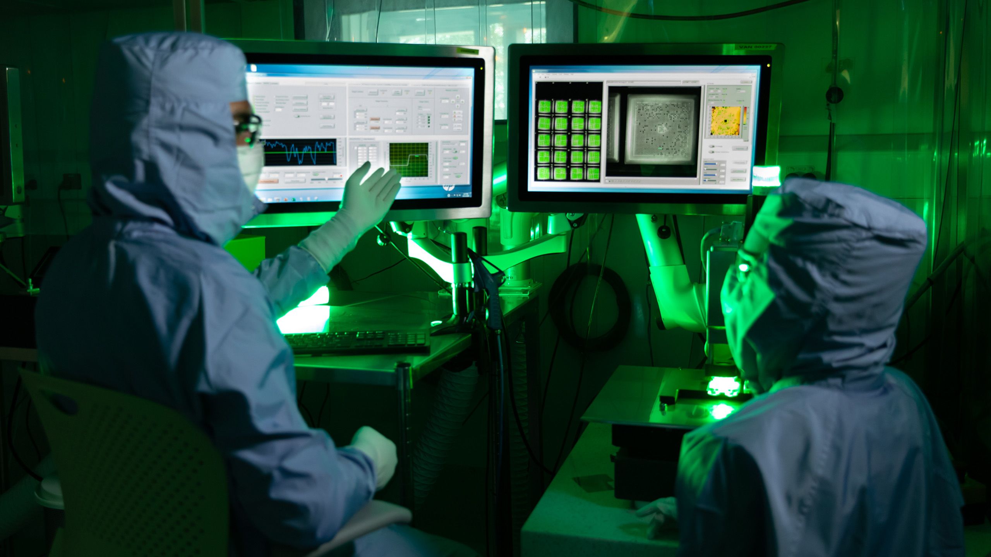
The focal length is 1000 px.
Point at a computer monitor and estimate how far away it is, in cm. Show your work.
Pixel: (639, 127)
Edge pixels: (510, 135), (778, 115)
Span in pixels = √((778 - 510)² + (135 - 115)²) = 269 px
Real span ≈ 54.4 cm
Depth = focal length · real span / span in pixels = 1000 · 54.4 / 269 = 202.2 cm
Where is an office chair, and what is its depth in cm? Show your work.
Pixel: (149, 478)
Edge pixels: (45, 430), (410, 519)
Span in pixels = √((410 - 45)² + (519 - 430)²) = 376 px
Real span ≈ 51.0 cm
Depth = focal length · real span / span in pixels = 1000 · 51.0 / 376 = 135.6 cm
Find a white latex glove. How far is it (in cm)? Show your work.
Pixel: (353, 215)
Edge pixels: (316, 260), (390, 170)
Span in pixels = √((390 - 316)² + (260 - 170)²) = 117 px
Real span ≈ 22.7 cm
Depth = focal length · real span / span in pixels = 1000 · 22.7 / 117 = 194.0 cm
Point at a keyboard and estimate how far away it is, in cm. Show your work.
Pixel: (361, 342)
Edge pixels: (289, 343), (429, 341)
Span in pixels = √((429 - 289)² + (343 - 341)²) = 140 px
Real span ≈ 26.0 cm
Depth = focal length · real span / span in pixels = 1000 · 26.0 / 140 = 185.7 cm
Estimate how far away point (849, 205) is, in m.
1.309
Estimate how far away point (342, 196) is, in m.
2.036
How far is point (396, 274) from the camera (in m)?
2.719
